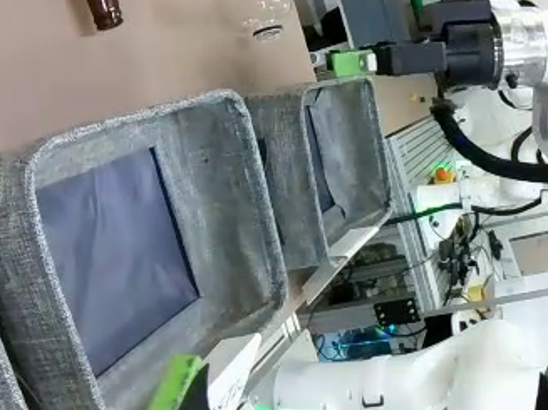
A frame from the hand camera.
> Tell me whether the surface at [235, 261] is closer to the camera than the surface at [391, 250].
yes
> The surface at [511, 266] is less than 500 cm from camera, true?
yes
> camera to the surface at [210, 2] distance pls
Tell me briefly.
Close to 74.9 cm.
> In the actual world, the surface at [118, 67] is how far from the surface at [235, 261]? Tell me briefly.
About 22.6 cm apart.
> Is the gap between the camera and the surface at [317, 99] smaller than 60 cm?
no
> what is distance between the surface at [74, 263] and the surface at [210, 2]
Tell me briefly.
Looks like 41.6 cm.
